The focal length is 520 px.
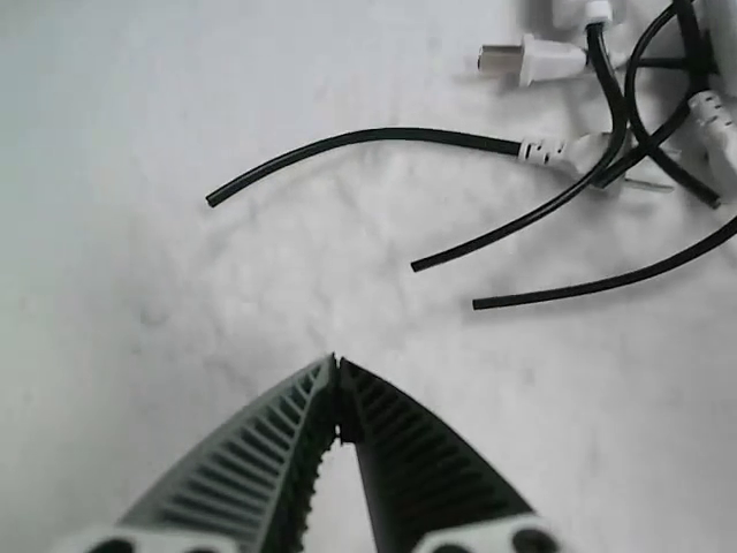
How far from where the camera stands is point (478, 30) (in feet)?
0.600

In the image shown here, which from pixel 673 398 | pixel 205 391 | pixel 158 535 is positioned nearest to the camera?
pixel 158 535

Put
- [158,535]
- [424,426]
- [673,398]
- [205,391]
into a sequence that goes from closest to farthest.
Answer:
[158,535]
[424,426]
[673,398]
[205,391]

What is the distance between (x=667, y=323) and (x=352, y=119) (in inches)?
4.82

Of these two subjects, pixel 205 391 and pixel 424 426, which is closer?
pixel 424 426

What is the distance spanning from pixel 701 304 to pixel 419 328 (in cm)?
8.6

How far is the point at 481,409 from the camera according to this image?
16.8cm

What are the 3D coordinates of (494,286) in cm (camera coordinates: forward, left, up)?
(17.2, -4.5, -0.5)

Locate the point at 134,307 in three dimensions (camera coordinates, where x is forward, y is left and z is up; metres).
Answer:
(0.194, 0.083, -0.013)

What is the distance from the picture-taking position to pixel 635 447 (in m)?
0.159

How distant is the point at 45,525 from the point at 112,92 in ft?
0.540

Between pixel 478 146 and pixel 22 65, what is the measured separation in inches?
7.45

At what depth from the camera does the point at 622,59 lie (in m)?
0.173

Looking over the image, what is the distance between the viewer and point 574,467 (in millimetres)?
162

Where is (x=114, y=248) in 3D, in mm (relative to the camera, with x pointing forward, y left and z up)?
(199, 92, 9)

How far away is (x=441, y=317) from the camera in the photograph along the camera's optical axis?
6.83 inches

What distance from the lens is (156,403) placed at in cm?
18.8

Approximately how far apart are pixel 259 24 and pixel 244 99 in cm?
2.9

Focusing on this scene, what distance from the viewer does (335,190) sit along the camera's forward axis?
185 mm

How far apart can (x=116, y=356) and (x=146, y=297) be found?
0.024 metres

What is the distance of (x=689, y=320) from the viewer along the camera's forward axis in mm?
161

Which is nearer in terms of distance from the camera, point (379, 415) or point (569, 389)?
point (379, 415)

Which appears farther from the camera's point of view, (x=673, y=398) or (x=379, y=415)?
(x=673, y=398)
